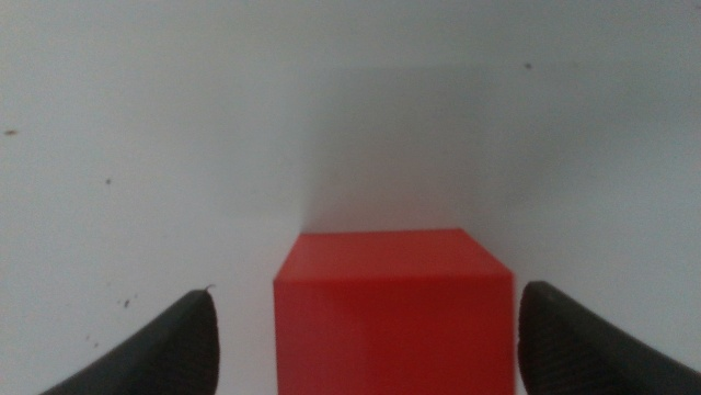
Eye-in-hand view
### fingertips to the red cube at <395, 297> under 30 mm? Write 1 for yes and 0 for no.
1

